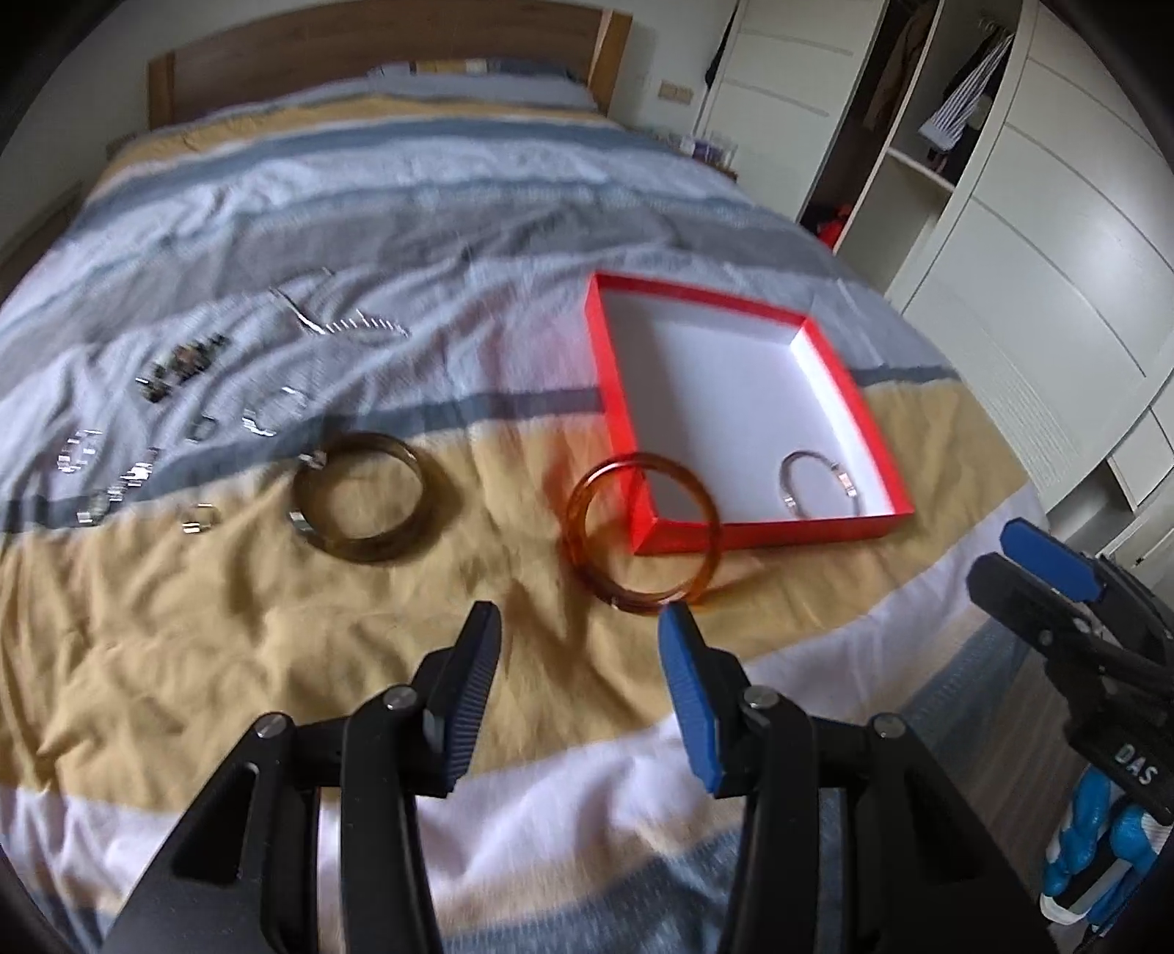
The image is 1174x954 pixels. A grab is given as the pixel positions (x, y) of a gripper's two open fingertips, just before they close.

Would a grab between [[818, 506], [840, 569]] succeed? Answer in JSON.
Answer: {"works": true}

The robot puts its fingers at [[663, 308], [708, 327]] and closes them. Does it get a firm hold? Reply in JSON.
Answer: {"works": false, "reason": "finger_hits_object"}

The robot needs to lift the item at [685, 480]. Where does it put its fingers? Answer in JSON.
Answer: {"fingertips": [[592, 415], [633, 415]]}

